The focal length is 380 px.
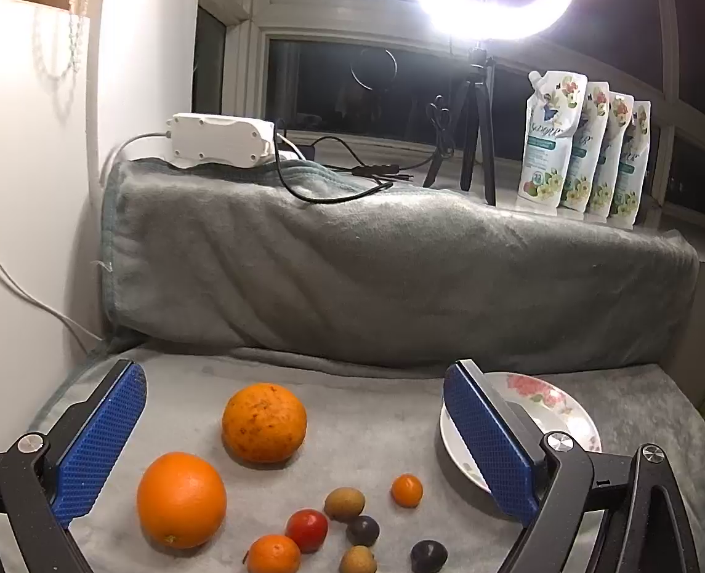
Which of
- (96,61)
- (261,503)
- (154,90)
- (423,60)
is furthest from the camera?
(423,60)

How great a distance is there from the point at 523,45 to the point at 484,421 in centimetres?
124.1

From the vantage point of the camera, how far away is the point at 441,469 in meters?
0.311

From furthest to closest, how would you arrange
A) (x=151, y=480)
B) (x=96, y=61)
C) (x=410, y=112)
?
(x=410, y=112) → (x=96, y=61) → (x=151, y=480)

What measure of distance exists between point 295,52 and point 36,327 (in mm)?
1021

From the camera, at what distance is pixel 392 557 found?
228mm

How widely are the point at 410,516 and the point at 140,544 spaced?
206 mm

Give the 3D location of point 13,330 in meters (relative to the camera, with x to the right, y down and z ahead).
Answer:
(-0.293, 0.048, 0.232)

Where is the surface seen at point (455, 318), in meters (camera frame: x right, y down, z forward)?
(0.110, 0.035, 0.394)

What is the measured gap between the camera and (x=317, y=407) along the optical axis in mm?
368

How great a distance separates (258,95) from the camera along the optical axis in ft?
3.176

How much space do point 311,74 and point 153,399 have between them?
3.307 ft

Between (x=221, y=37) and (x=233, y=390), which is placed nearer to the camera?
(x=233, y=390)

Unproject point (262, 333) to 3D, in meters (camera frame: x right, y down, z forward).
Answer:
(-0.098, 0.053, 0.408)

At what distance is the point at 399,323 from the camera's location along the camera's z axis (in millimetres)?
396

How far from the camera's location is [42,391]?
0.274 meters

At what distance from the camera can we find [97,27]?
0.855 ft

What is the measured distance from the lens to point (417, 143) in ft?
3.618

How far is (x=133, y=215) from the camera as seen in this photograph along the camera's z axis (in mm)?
345

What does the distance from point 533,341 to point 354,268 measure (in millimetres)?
247

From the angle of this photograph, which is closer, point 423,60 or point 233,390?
point 233,390

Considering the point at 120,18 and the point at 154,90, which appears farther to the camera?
the point at 154,90

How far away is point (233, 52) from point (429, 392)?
3.190ft
